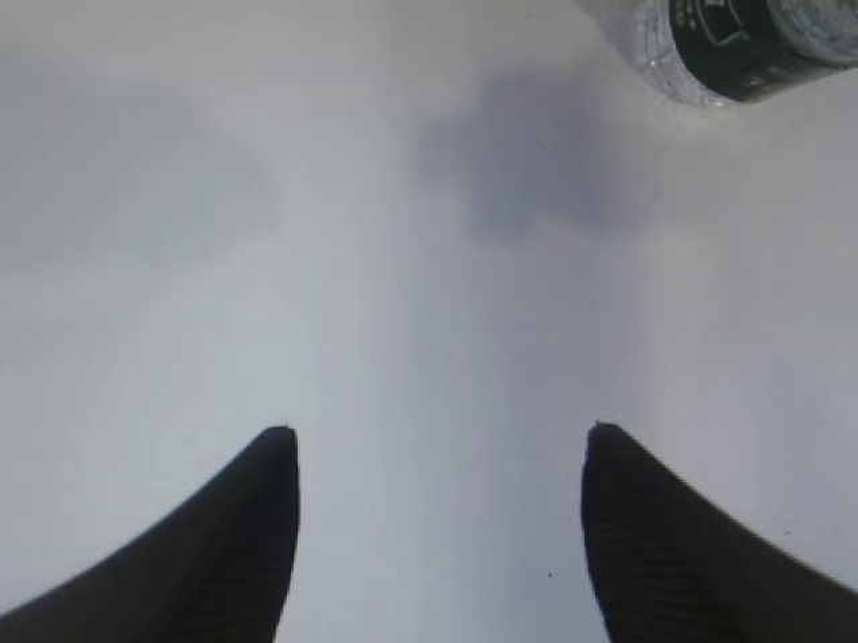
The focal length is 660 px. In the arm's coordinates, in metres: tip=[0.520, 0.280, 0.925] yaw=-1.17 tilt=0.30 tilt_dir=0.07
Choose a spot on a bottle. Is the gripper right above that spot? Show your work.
Bottle: pixel (711, 52)
Going straight down, the gripper lands at: (398, 345)
Offset right in the image ≈ 0.103 m
Offset up in the image ≈ 0.106 m
Image right, in the arm's axes = (cos(yaw), sin(yaw)) = (cos(-1.17), sin(-1.17)) = (0.390, -0.921)
Image up, in the arm's axes = (-sin(yaw), cos(yaw)) = (0.921, 0.390)
Move = offset right × image right + offset up × image up = 0.103 × (0.390, -0.921) + 0.106 × (0.921, 0.390) = (0.138, -0.054) m
New position = tip + move = (0.520, 0.280) + (0.138, -0.054) = (0.658, 0.226) m
Distance to move = √(0.138² + (-0.054)²) = 0.148 m
Lined up (within 0.02 m)? 0.148 ≥ 0.02, so no
